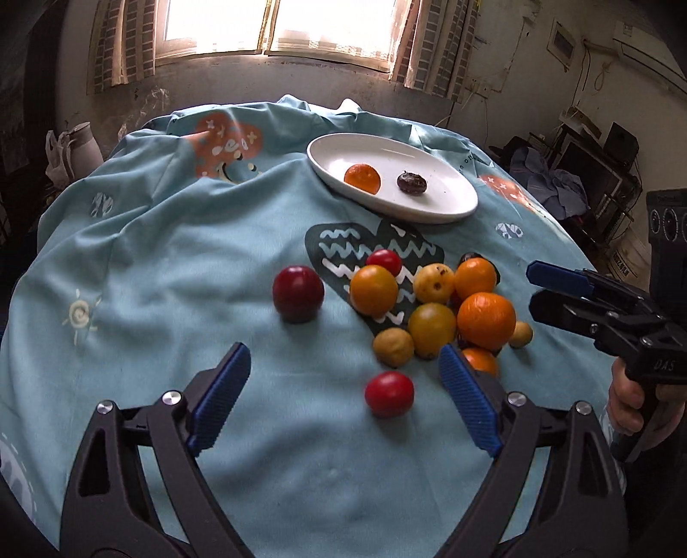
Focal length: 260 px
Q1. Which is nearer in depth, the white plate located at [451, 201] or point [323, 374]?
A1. It's point [323, 374].

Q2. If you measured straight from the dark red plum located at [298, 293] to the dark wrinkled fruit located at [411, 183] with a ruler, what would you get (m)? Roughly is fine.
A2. I get 0.24 m.

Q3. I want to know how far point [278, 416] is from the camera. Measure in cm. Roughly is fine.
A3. Roughly 14 cm from the viewpoint.

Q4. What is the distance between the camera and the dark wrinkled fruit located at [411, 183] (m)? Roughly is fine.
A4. 0.34 m.

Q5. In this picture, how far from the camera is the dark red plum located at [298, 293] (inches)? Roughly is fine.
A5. It's roughly 7 in from the lens.

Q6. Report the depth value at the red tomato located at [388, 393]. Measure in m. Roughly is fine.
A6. The red tomato located at [388, 393] sits about 0.14 m away.

